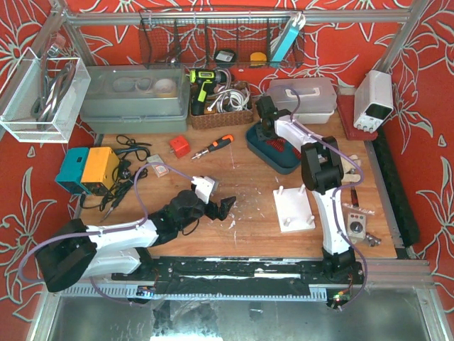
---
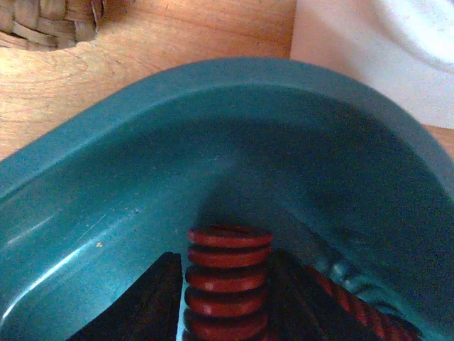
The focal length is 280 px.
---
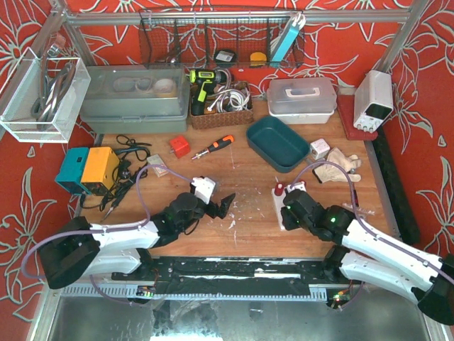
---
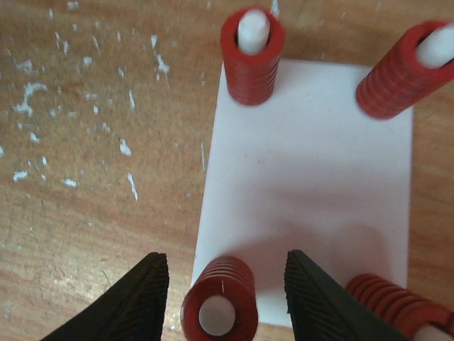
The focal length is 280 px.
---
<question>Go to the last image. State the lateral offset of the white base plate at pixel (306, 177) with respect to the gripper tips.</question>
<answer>Taken left-right from the claw, the white base plate at pixel (306, 177) is located 0.046 meters right.</answer>
